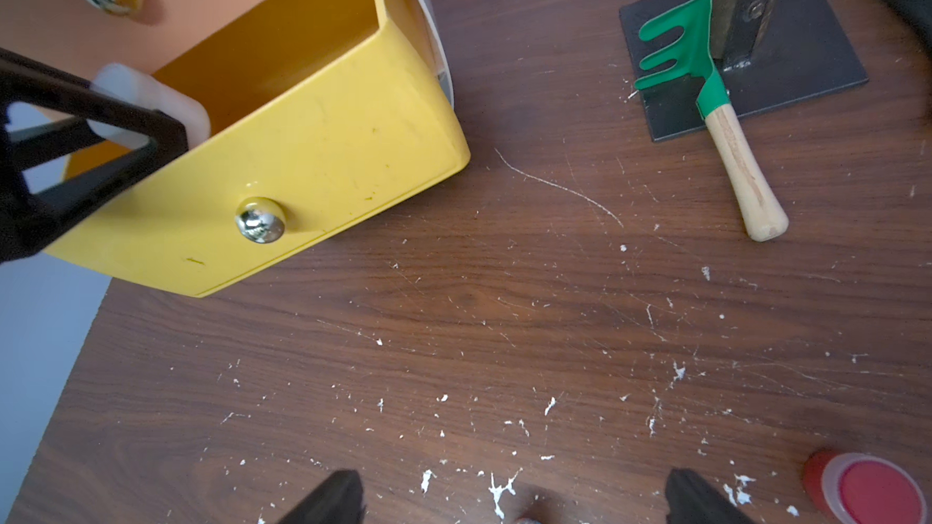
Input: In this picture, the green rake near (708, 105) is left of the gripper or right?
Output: Pretty sure it's right.
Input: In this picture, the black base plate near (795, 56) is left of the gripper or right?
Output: Pretty sure it's right.
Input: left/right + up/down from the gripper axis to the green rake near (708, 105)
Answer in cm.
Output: Go 15 cm to the right and 9 cm up.
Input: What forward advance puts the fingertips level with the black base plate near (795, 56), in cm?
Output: Around 26 cm to go.
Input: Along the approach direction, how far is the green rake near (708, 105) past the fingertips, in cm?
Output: The green rake near (708, 105) is 22 cm ahead.
